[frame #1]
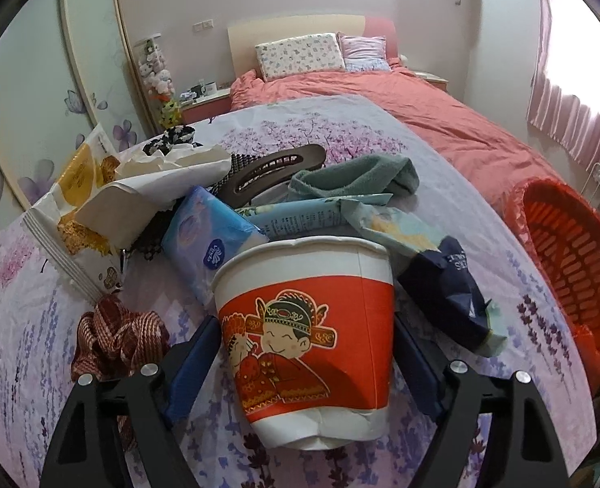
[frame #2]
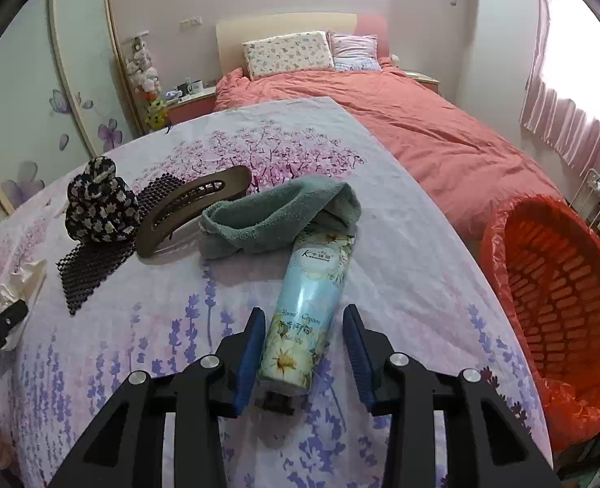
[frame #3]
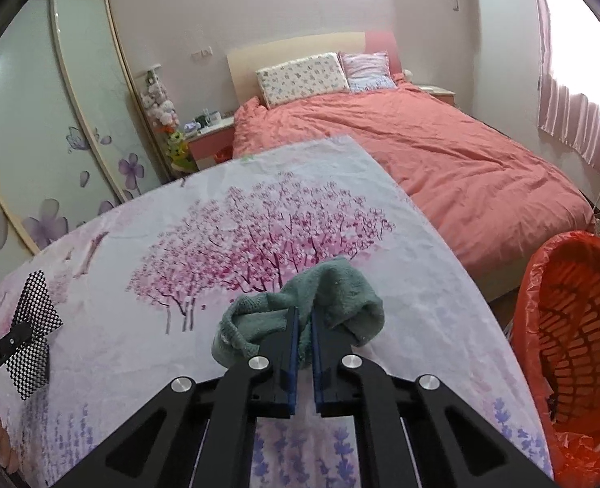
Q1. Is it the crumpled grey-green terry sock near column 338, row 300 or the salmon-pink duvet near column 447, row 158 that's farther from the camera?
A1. salmon-pink duvet

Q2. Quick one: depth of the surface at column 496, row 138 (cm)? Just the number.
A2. 87.0

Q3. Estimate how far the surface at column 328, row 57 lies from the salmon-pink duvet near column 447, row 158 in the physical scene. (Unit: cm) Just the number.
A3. 144.9

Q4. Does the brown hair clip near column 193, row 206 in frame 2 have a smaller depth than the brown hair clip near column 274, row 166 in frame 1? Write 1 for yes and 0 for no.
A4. 1

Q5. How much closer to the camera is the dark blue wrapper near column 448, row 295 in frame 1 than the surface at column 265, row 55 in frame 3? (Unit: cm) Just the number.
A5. 147.9

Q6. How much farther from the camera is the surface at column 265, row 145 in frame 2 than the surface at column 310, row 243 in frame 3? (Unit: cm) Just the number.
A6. 4.6

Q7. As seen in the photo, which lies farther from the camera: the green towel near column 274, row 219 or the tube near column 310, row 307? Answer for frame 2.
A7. green towel

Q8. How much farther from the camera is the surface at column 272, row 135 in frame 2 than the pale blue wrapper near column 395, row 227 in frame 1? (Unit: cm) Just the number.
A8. 15.2

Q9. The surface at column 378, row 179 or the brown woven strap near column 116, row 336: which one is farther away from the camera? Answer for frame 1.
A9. surface at column 378, row 179

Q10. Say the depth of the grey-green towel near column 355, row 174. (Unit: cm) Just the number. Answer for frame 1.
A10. 17.6

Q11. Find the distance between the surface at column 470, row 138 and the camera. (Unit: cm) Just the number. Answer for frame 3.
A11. 87.9

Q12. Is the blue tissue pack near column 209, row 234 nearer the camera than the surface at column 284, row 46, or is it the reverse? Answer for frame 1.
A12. blue tissue pack near column 209, row 234

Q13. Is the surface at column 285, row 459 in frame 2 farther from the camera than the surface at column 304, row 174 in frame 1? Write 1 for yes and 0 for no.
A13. 0

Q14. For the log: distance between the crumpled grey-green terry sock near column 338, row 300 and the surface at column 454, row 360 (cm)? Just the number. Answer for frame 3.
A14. 8.3

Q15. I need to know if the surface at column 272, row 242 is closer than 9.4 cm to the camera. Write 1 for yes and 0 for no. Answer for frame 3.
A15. 0

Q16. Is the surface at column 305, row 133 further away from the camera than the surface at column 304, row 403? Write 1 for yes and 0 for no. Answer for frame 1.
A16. 1

